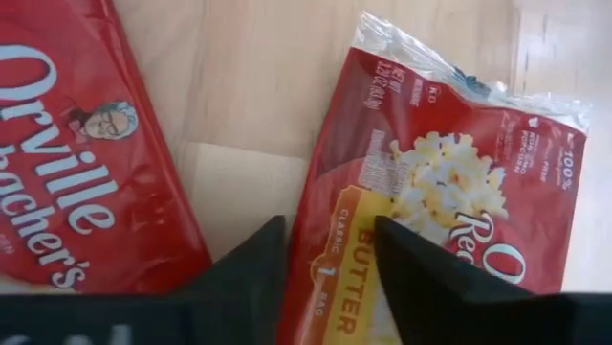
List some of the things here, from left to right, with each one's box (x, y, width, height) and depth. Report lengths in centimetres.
- red popcorn bag: [0, 0, 211, 293], 8.2 cm
- red popcorn bag: [278, 13, 311, 332], 11.4 cm

